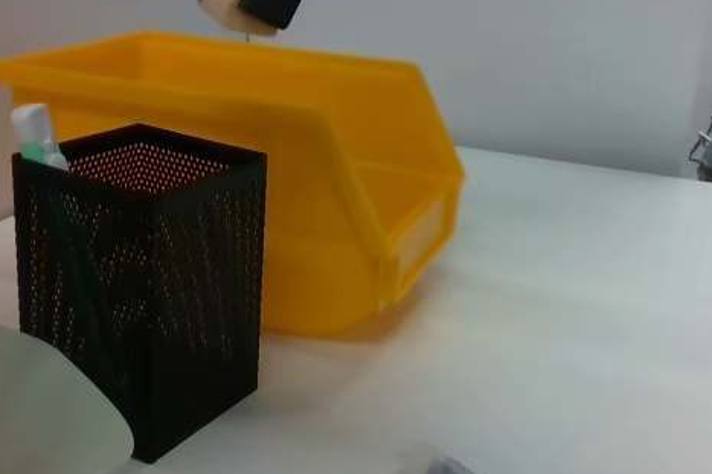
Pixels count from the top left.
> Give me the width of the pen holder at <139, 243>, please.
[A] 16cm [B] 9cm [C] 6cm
B
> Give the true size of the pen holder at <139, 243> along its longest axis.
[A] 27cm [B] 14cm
B
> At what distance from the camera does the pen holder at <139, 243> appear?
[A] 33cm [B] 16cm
A
